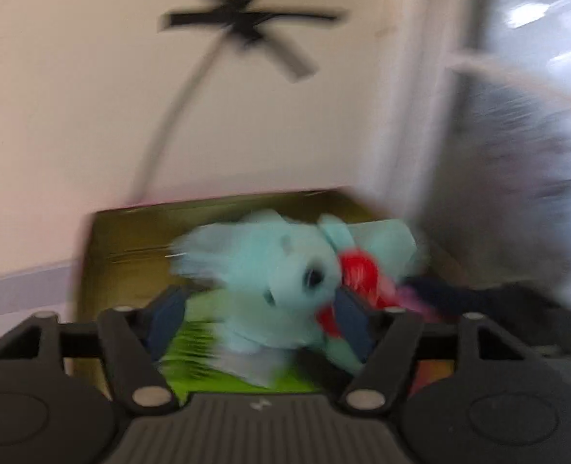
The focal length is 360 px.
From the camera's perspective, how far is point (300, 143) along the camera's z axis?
478mm

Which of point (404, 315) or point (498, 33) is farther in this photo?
point (498, 33)

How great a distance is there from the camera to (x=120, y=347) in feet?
0.253

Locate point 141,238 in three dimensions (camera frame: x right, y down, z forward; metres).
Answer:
(-0.151, 0.008, 0.362)

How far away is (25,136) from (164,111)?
0.147 metres

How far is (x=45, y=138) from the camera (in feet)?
0.937

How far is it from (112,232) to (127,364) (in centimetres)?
31.0

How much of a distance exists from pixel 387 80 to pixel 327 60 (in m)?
0.115

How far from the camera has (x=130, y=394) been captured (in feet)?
0.200

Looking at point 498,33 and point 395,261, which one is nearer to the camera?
point 395,261

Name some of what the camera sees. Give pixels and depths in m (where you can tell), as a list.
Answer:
- open tin [122,246]: 0.356 m
- green snack packets [195,357]
- teal plush bear [268,285]

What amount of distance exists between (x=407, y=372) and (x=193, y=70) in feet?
1.167

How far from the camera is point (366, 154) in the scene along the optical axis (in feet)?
1.860

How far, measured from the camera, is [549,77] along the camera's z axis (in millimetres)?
339

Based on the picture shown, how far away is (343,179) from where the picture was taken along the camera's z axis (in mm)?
567

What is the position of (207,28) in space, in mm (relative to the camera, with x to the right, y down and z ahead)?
(-78, -208, 326)

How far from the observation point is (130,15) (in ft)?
0.899

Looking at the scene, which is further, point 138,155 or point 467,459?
point 138,155
